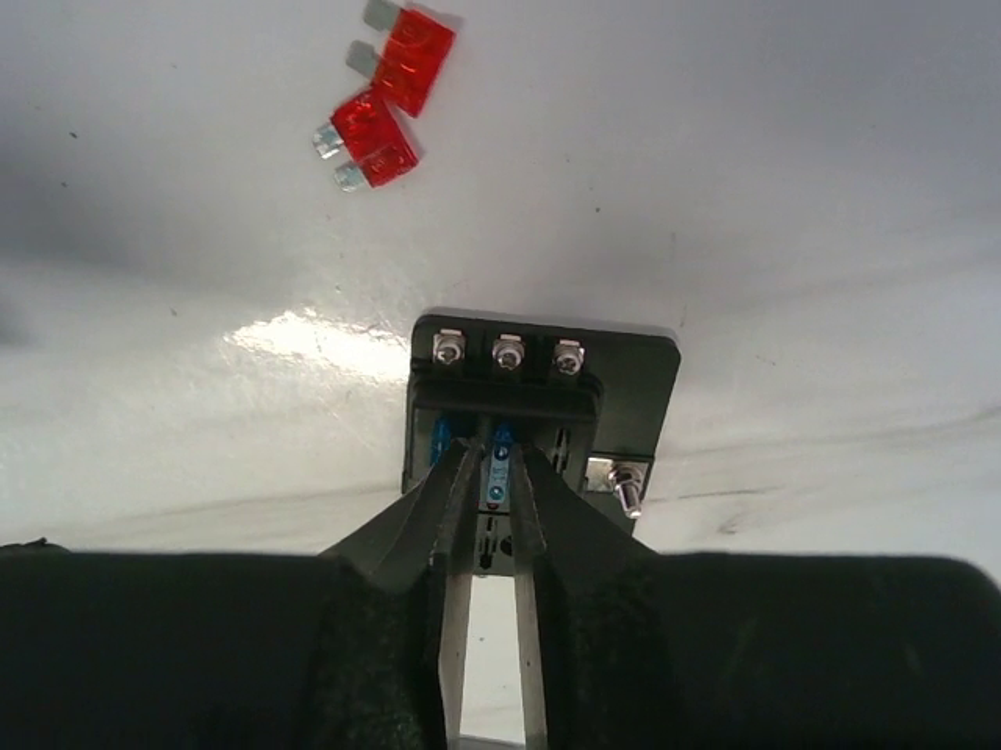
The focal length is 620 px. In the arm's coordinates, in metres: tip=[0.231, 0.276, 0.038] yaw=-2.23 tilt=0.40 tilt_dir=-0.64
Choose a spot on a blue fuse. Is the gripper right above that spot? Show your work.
Blue fuse: pixel (502, 441)
Spot straight below the gripper: (482, 434)
Offset right in the picture: about 0.005 m
Offset up in the picture: about -0.001 m
Picture right, in the arm's axes = (cos(yaw), sin(yaw)) = (cos(-2.23), sin(-2.23)) = (-0.612, -0.790)
Picture up, in the arm's axes = (-sin(yaw), cos(yaw)) = (0.790, -0.612)
Move = offset right * picture right + offset up * picture up = 0.005 * (-0.612, -0.790) + (-0.001) * (0.790, -0.612) = (-0.004, -0.003) m
Goal = tip + move = (0.231, 0.276) + (-0.004, -0.003) = (0.227, 0.273) m
Length of the move = sqrt((-0.004)^2 + (-0.003)^2) = 0.005 m
Lined up (within 0.02 m)? 0.005 < 0.02, so yes
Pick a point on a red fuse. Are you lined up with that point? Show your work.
Red fuse: pixel (363, 125)
Spot straight below the gripper: (482, 434)
Offset right in the picture: about -0.026 m
Offset up in the picture: about 0.072 m
Picture right, in the arm's axes = (cos(yaw), sin(yaw)) = (cos(-2.23), sin(-2.23)) = (-0.612, -0.790)
Picture up, in the arm's axes = (-sin(yaw), cos(yaw)) = (0.790, -0.612)
Move = offset right * picture right + offset up * picture up = -0.026 * (-0.612, -0.790) + 0.072 * (0.790, -0.612) = (0.073, -0.024) m
Goal = tip + move = (0.231, 0.276) + (0.073, -0.024) = (0.304, 0.252) m
Length of the move = sqrt(0.073^2 + (-0.024)^2) = 0.077 m
Lined up (within 0.02 m)? 0.077 >= 0.02, so no
